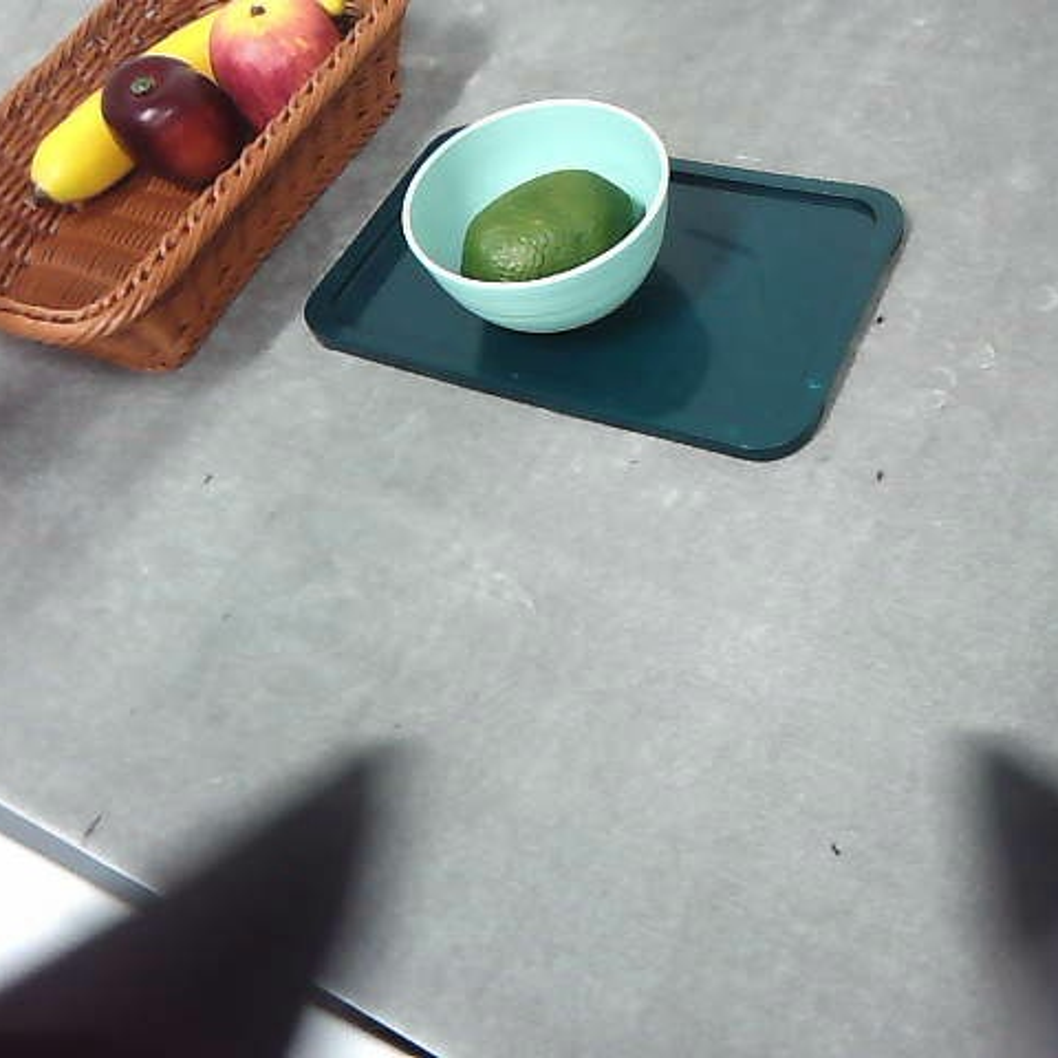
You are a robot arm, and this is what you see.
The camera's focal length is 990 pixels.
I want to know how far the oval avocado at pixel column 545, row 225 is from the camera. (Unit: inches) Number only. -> 17.2
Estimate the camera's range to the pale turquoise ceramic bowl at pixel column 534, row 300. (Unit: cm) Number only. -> 41.2
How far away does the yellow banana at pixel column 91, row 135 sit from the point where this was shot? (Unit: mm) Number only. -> 526
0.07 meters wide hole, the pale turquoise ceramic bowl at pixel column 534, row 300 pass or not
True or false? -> false
